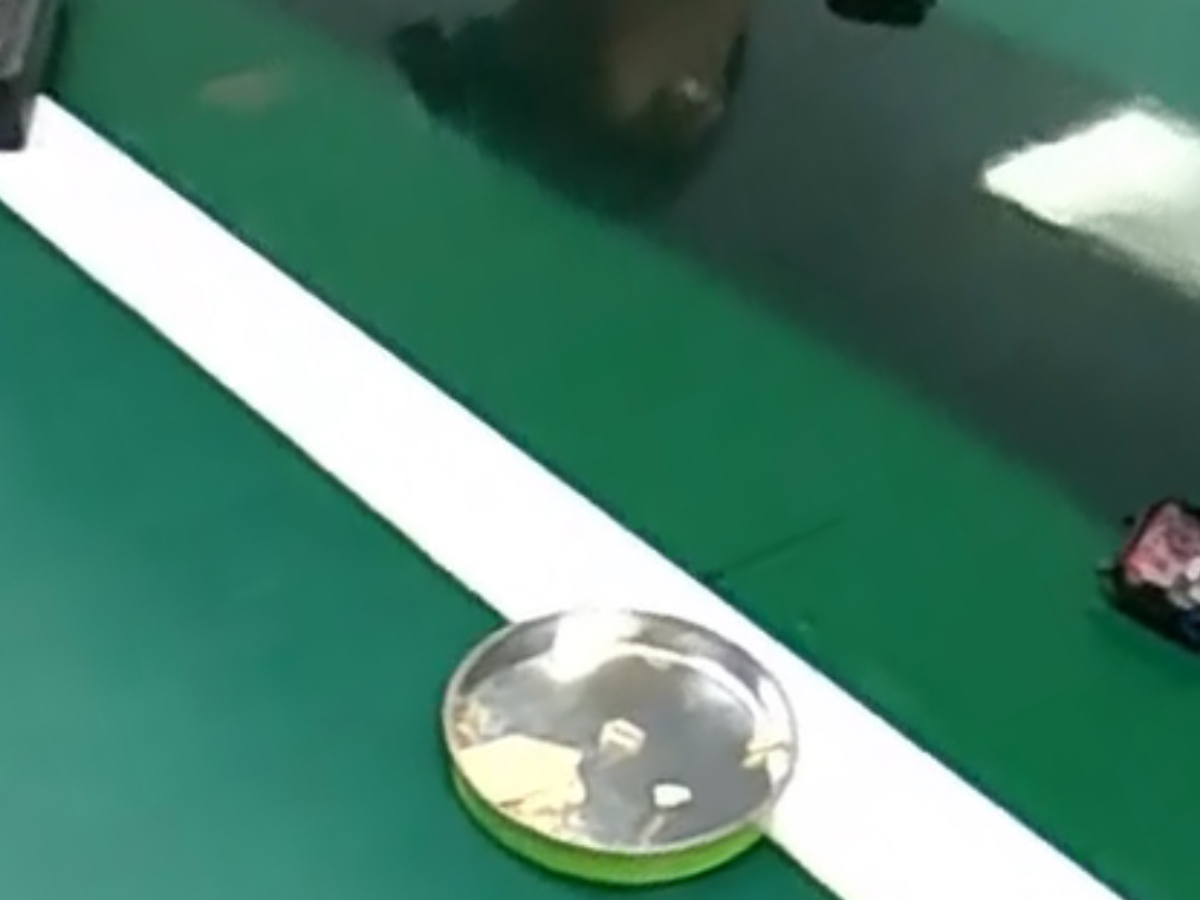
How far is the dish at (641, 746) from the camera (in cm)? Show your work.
Endpoints: (442, 746), (798, 746)
Actual span ≈ 6.9 cm
Apparent span = 798 - 442 = 356 px
Focal length ≈ 2030 px
Distance from the camera = focal length * actual span / apparent span = 2030 * 6.9 / 356 = 39.3 cm
